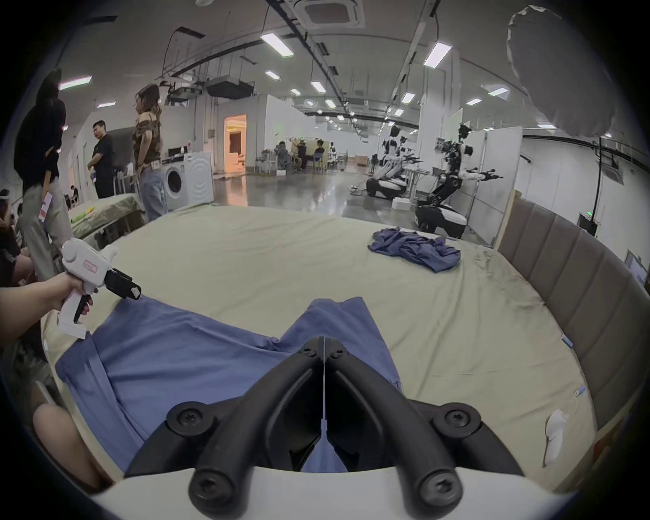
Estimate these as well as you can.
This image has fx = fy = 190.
Question: Which of the spot at (477, 199) or the spot at (333, 299) is the shorter distance from the camera?
Answer: The spot at (333, 299)

Question: Say the depth of the spot at (196, 318). (Unit: centimetres)
Answer: 32.8 cm

Question: What distance is the spot at (172, 163) from the camera at? (Unit: centimetres)
Answer: 191.3 cm

Question: Depth check: which is nearer the camera, the spot at (195, 152) or the spot at (193, 317)?
Answer: The spot at (193, 317)

Question: For this image, determine the depth of the spot at (160, 190). (Unit: centimetres)
Answer: 107.9 cm

